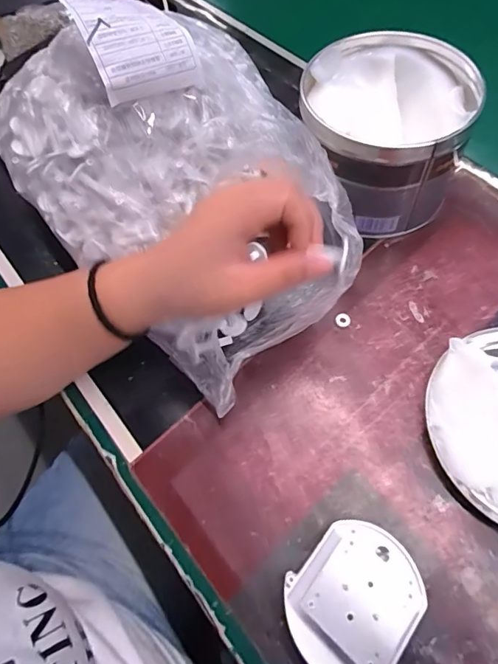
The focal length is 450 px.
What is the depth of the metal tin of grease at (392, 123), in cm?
36.5
